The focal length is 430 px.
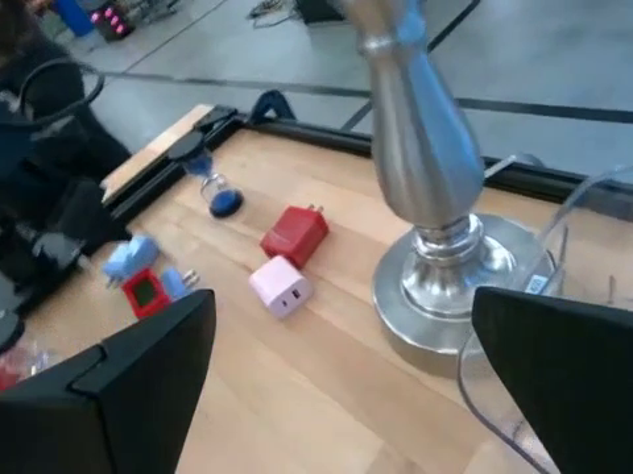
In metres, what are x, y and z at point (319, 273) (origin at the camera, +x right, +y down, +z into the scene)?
(0.003, 0.034, 0.406)

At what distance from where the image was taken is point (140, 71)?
14.079ft

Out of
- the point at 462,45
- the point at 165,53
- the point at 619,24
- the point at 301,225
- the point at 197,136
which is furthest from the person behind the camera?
the point at 165,53

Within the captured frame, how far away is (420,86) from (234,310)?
290 mm

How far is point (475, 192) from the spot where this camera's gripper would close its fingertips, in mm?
150

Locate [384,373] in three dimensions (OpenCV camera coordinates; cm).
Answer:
(5.0, 10.0, 31.4)

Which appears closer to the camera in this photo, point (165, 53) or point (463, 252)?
point (463, 252)

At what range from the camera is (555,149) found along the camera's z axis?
157.3 centimetres

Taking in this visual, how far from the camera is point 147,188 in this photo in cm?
62.7

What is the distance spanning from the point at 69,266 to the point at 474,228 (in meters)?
0.522

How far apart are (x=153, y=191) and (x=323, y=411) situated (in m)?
0.445

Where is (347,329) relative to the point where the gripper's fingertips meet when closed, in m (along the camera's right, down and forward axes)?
(0.017, 0.058, 0.243)

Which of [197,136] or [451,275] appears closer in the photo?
[451,275]

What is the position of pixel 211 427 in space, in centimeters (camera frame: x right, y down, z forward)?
(-8.3, 15.1, 33.6)

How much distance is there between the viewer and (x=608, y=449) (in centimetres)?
6.8

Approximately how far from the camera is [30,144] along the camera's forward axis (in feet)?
1.123

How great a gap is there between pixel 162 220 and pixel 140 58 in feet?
15.121

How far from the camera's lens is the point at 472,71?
2.152 metres

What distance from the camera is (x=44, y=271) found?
21.86 inches

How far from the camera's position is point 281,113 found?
66.0 cm

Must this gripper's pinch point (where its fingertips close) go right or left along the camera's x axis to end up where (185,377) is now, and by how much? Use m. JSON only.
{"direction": "left", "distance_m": 0.035}

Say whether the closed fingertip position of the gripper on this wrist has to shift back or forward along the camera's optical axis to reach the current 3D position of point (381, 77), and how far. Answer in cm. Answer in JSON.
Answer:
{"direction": "forward", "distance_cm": 8.4}

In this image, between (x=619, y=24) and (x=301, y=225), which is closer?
(x=301, y=225)

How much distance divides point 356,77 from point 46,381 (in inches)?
105.25

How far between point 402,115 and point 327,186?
293 mm

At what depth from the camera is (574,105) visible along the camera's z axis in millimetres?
1701

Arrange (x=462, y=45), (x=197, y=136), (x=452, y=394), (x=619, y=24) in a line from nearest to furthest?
(x=452, y=394) → (x=197, y=136) → (x=619, y=24) → (x=462, y=45)
